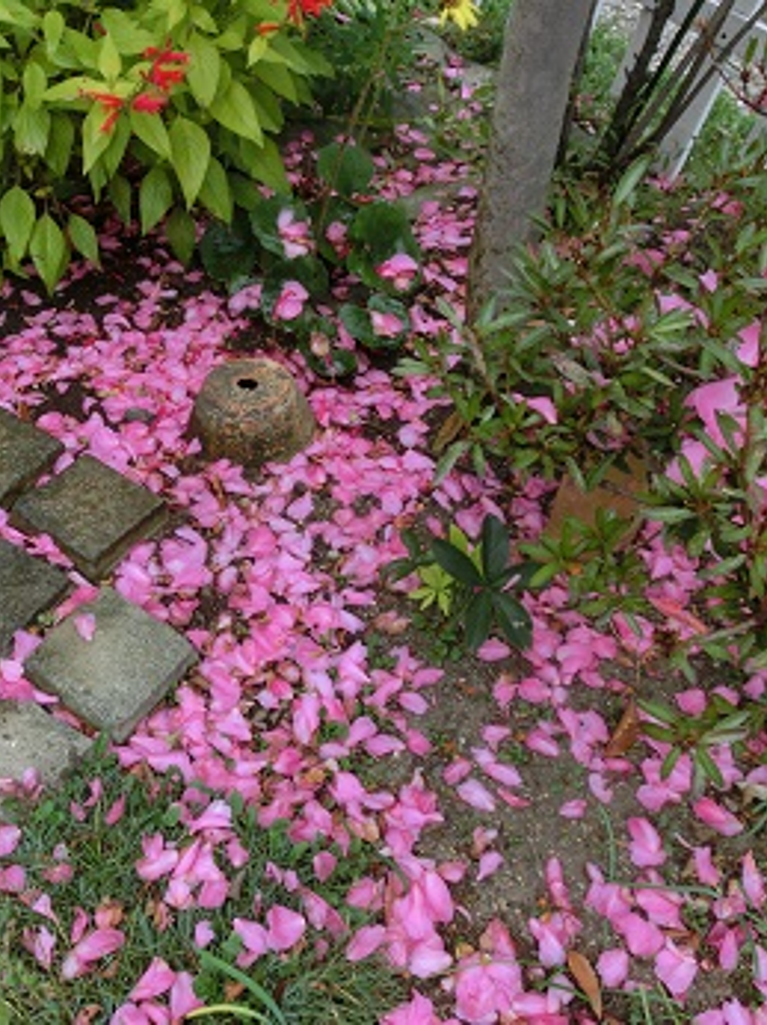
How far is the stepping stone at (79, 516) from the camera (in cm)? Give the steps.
Endpoints: (35, 486), (125, 553)
True size: about 17.4 cm
Size in the image = sqrt((125 - 35)^2 + (553 - 486)^2) = 112 px
Focal length: about 990 px
Depth = focal length * true size / size in the image = 990 * 17.4 / 112 = 153.8 cm
